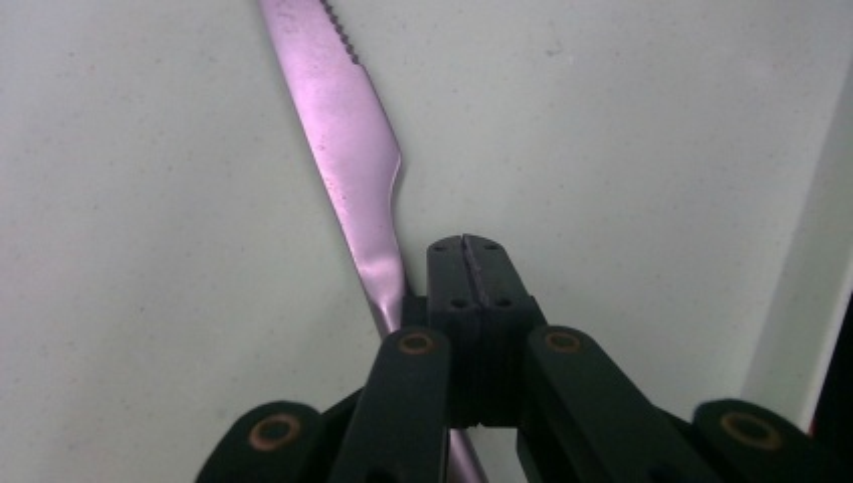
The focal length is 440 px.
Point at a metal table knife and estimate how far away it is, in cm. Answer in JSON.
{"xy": [353, 129], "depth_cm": 11.6}
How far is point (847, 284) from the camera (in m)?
0.109
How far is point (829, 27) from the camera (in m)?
0.131
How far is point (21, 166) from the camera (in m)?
0.110
